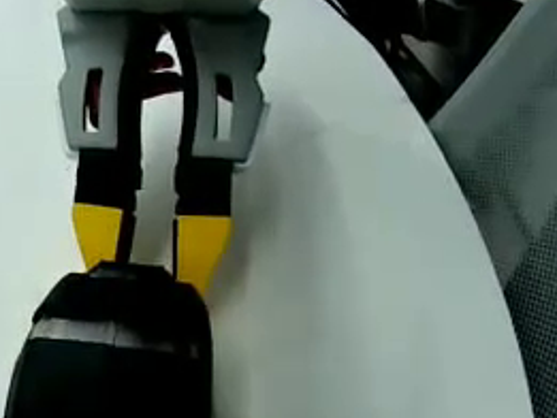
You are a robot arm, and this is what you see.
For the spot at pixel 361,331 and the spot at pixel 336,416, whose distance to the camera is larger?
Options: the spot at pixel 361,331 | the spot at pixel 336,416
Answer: the spot at pixel 361,331
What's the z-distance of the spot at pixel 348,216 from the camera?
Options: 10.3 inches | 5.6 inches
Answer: 10.3 inches
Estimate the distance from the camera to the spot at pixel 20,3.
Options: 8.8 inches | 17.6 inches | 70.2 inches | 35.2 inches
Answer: 17.6 inches
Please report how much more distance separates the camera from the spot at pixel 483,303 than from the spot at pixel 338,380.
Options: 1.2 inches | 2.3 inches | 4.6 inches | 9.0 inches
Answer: 2.3 inches
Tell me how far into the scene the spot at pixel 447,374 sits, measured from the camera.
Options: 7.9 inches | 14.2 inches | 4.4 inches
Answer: 7.9 inches
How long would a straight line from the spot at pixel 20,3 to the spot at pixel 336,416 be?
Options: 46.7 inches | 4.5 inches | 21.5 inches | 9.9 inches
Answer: 21.5 inches
